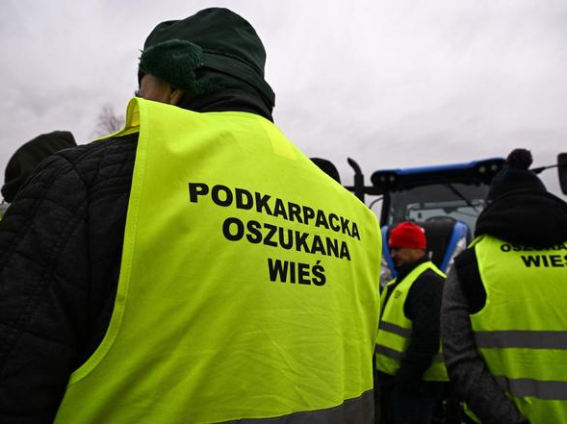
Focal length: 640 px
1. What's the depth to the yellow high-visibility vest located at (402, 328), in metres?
3.56 m
